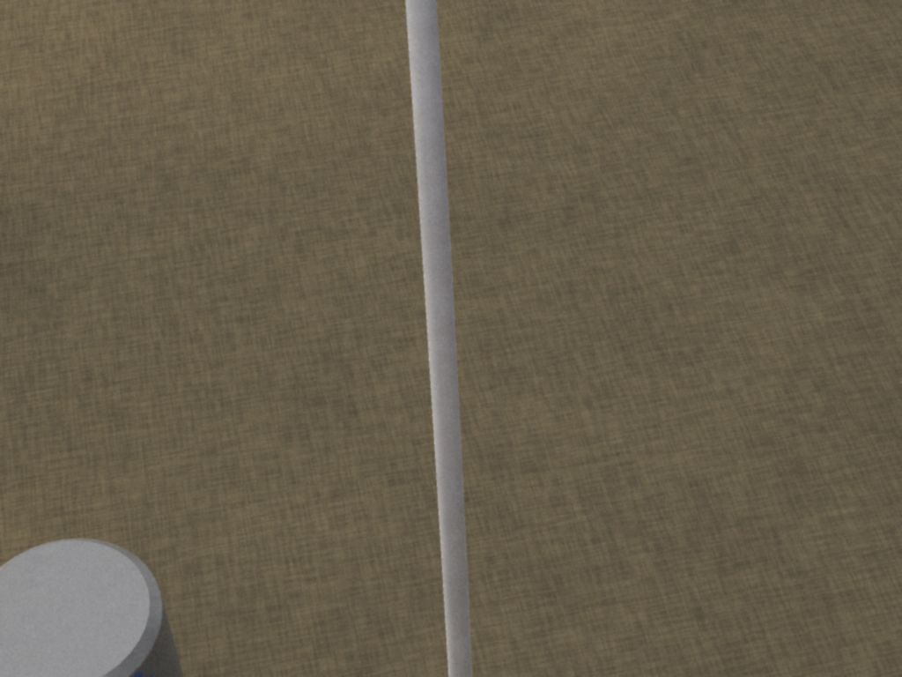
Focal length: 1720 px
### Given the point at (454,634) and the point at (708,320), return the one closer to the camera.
point at (454,634)

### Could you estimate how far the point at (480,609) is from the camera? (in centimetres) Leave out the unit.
76.9

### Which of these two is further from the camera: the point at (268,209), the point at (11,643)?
point at (268,209)

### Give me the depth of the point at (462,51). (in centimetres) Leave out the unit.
103.0

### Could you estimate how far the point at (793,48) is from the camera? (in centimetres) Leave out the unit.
102.3

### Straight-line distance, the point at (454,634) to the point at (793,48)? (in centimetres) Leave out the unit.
61.1

